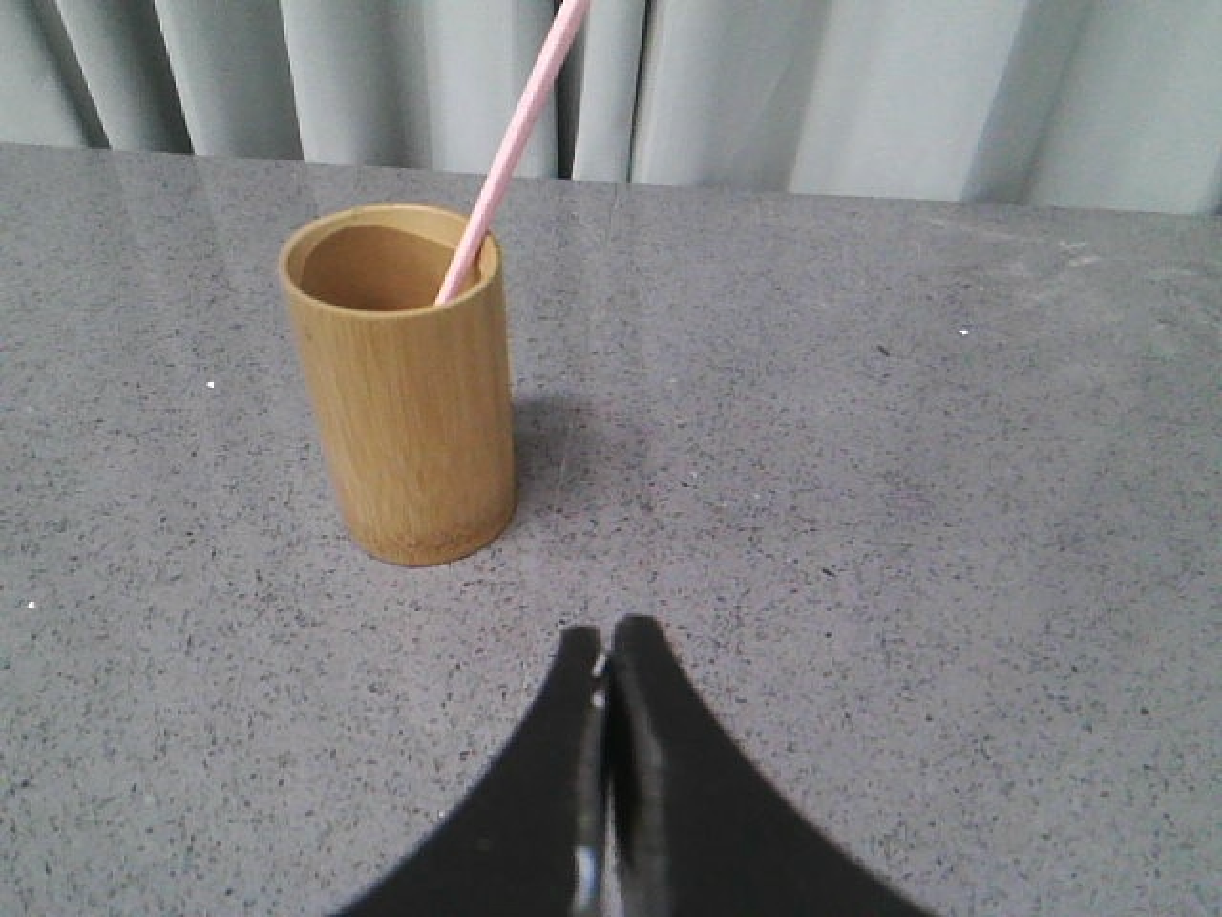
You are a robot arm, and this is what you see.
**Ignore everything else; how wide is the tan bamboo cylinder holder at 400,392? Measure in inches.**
Somewhere near 2.9 inches.

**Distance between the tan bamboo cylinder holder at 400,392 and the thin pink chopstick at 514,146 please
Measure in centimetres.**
9.9 centimetres

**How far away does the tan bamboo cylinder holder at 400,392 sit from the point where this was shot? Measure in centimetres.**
33.5 centimetres, roughly.

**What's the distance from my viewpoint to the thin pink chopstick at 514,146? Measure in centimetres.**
Its depth is about 34.2 centimetres.

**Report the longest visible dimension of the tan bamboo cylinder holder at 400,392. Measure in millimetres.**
My estimate is 148 millimetres.

